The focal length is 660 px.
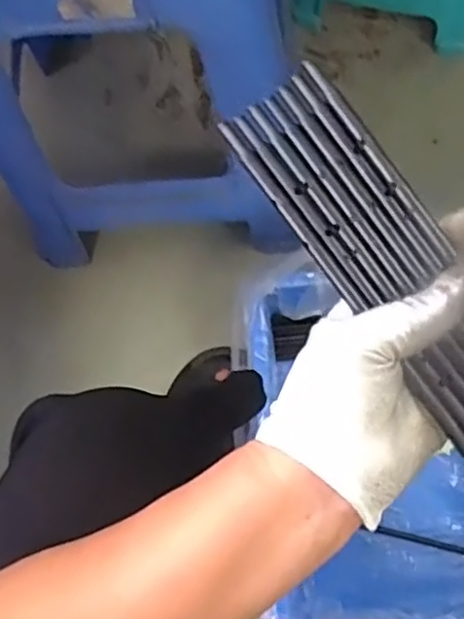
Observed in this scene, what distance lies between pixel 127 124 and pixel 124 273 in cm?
25.4

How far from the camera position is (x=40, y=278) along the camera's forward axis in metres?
0.903

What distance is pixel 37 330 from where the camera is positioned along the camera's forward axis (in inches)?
35.80

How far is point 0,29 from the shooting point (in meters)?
0.562

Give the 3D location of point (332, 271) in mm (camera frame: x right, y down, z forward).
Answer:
(47, -16, 311)

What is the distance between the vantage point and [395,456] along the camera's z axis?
27.9 centimetres

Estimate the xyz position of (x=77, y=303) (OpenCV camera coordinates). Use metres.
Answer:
(-0.205, -0.002, 0.908)

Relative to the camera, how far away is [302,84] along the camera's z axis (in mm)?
315

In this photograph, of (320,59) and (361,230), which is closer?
(361,230)

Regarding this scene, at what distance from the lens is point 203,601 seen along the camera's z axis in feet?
0.890

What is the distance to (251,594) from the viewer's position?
0.902 feet

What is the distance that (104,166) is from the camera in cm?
103.9

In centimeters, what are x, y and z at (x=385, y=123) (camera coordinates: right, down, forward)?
(21.4, -25.0, 93.8)

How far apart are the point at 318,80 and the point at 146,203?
0.546 m

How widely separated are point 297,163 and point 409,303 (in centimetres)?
8.4

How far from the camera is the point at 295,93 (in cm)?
31.6

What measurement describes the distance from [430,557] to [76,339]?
53.7cm

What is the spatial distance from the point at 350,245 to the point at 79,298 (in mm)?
652

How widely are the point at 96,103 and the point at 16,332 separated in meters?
0.343

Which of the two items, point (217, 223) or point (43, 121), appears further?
point (43, 121)

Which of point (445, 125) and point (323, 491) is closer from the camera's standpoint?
point (323, 491)

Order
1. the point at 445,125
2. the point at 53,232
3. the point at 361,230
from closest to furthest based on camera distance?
1. the point at 361,230
2. the point at 53,232
3. the point at 445,125

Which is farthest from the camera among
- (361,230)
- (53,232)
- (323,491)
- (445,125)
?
(445,125)
